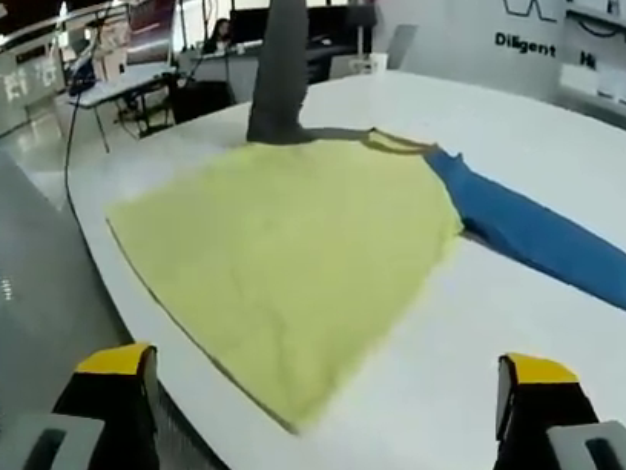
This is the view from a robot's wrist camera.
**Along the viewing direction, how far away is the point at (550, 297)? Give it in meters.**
The point at (550, 297) lies at roughly 0.226 m from the camera.

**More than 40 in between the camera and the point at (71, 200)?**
No

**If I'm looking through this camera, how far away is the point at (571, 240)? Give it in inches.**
The point at (571, 240) has a depth from the camera of 10.9 in.

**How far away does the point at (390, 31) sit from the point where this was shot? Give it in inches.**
The point at (390, 31) sits 91.6 in from the camera.

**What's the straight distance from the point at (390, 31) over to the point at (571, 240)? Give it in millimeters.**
Measured point to point, the point at (390, 31) and the point at (571, 240) are 2714 mm apart.

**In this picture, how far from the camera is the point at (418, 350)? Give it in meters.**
Along the camera's viewing axis, the point at (418, 350) is 0.209 m out.

